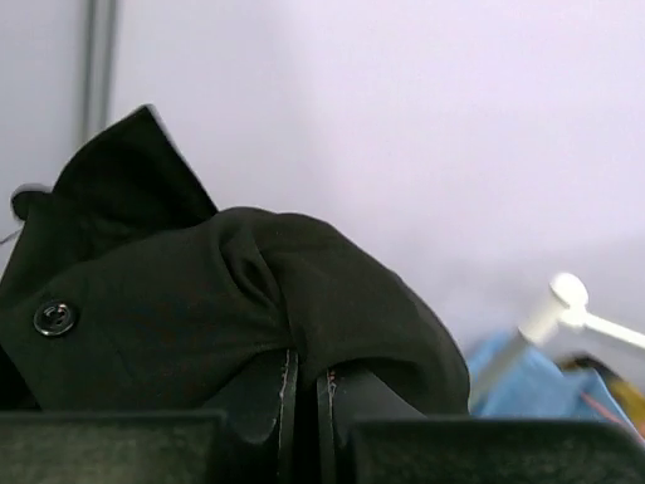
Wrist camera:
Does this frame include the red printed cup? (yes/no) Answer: no
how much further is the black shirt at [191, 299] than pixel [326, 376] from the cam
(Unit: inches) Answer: 0.9
